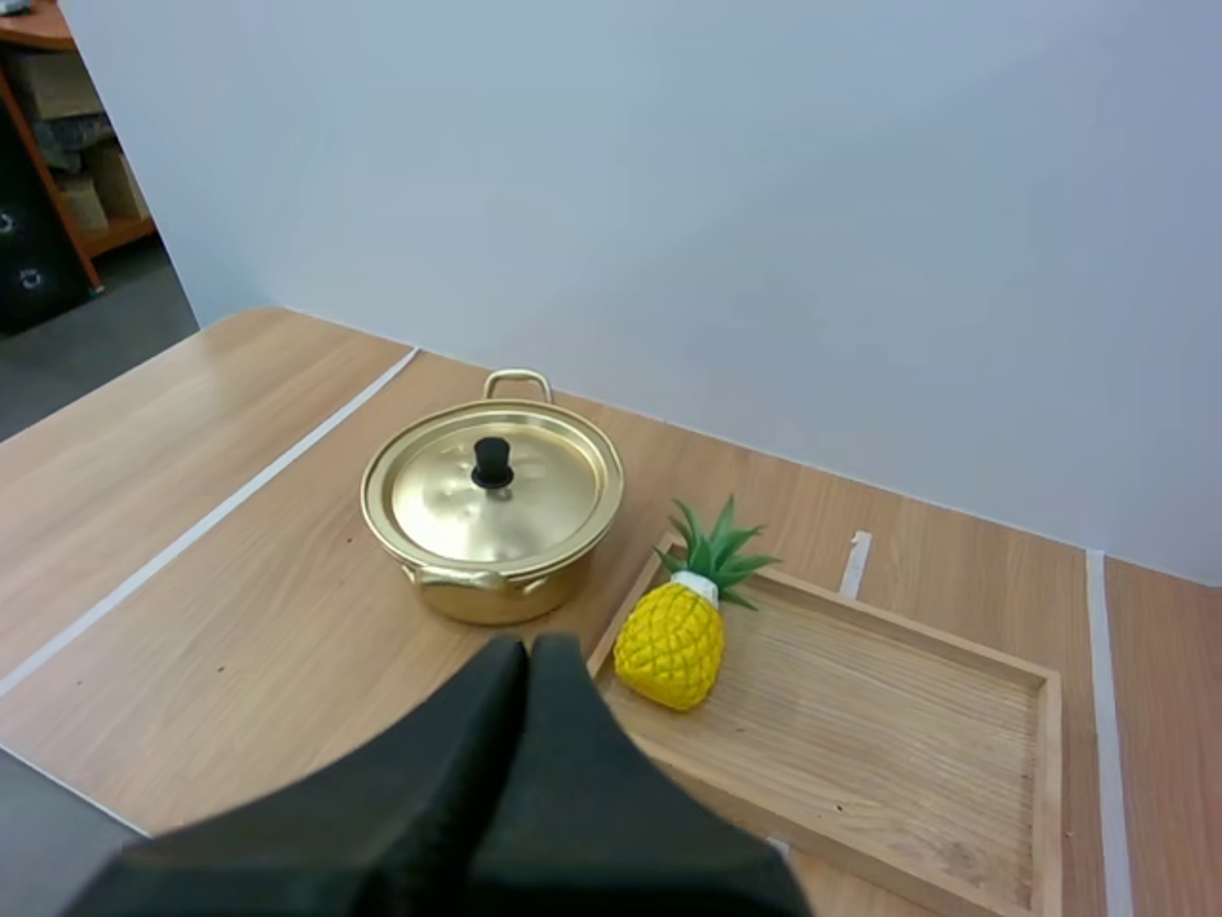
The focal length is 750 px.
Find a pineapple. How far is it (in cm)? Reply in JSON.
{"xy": [673, 639], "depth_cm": 40.6}
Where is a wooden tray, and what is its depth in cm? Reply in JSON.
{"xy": [884, 744], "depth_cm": 42.3}
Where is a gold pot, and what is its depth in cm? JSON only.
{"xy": [493, 497], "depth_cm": 46.9}
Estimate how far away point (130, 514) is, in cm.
55.3
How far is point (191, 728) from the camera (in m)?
0.424
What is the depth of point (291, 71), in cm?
59.9
